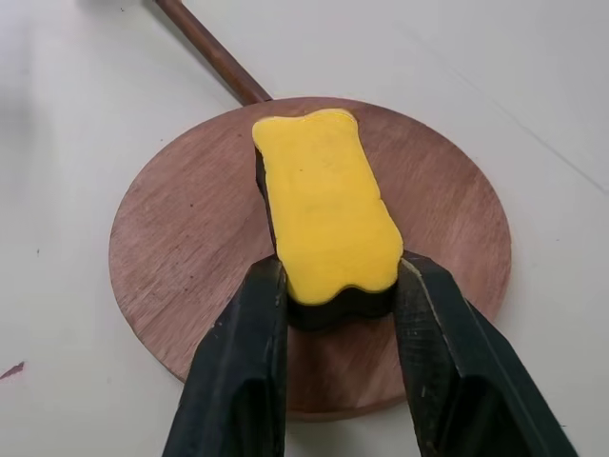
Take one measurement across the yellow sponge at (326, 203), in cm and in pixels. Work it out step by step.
Actual span ~ 3.0 cm
Edges: (271, 216), (379, 192)
Apparent span = sqrt((379 - 271)**2 + (216 - 192)**2) = 111 px
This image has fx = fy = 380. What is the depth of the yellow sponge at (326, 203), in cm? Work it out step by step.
Depth = focal length * actual span / apparent span = 380 * 3.0 / 111 = 10.3 cm
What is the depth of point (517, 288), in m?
0.126
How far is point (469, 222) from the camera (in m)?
0.133
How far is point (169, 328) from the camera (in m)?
0.111
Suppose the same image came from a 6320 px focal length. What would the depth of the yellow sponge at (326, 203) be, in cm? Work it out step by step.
Depth = focal length * actual span / apparent span = 6320 * 3.0 / 111 = 170.8 cm
